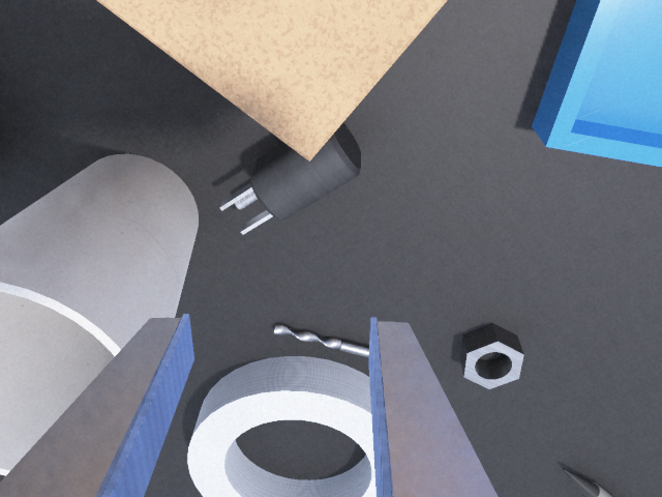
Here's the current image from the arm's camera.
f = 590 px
[request] Is the distance from the camera to the charger @ (297, 178) smaller than the distance from the camera to the nut @ (494, 367)?
[reply] Yes
[request] What's the spatial distance between the nut @ (494, 367) and the charger @ (297, 178)? A rough figure will do.
[reply] 0.14 m
[request] How far into the scene is the cup @ (90, 274), counting from the camera? A rough figure will do.
[reply] 0.16 m
[request] At what distance from the camera does the spot at (649, 410) appear? A rough figure will do.
[reply] 0.30 m
[request] please estimate depth for the spot at (430, 0)
A rough figure will do.
[reply] 0.12 m
[request] Depth reading at the spot at (228, 480)? A rough figure will do.
[reply] 0.31 m
